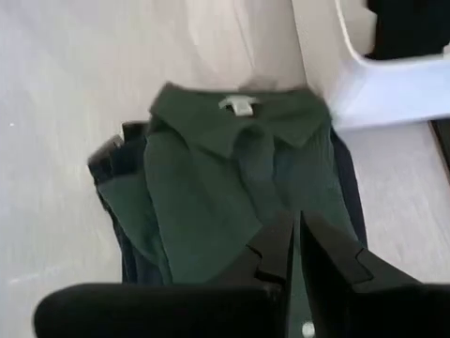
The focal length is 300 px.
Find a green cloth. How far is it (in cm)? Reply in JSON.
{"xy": [239, 168], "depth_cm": 29.1}
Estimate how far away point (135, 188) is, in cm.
33.1
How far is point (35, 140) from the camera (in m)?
0.39
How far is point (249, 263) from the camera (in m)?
0.07
